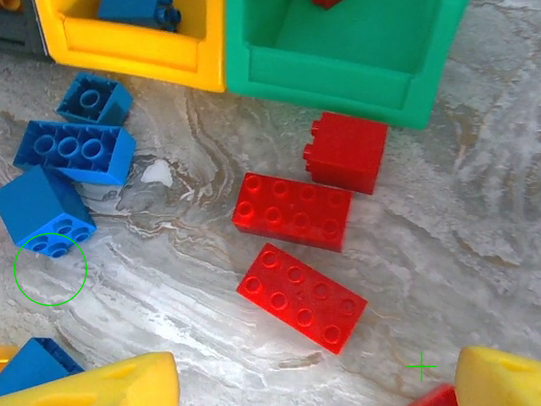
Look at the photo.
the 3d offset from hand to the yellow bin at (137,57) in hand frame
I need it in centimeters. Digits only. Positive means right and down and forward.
-10.9, -5.6, 19.6
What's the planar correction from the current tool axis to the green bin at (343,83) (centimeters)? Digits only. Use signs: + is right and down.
1.6, -4.4
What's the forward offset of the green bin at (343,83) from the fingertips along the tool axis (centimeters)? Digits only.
16.7
